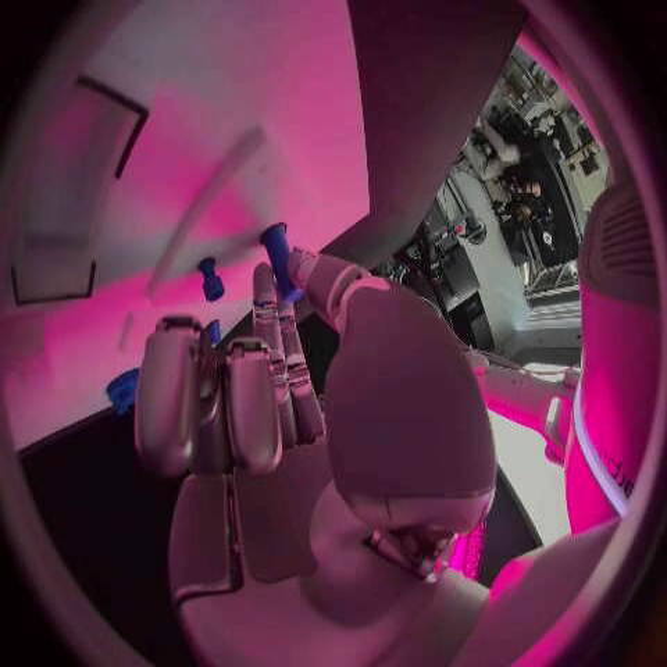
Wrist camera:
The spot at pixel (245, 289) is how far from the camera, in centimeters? 17.7 centimeters
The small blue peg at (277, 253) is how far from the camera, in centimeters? 11.6 centimeters
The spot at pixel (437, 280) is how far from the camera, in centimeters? 55.7 centimeters
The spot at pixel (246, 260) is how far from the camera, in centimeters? 13.4 centimeters
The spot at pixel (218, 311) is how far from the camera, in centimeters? 17.6 centimeters
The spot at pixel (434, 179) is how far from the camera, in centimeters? 20.7 centimeters
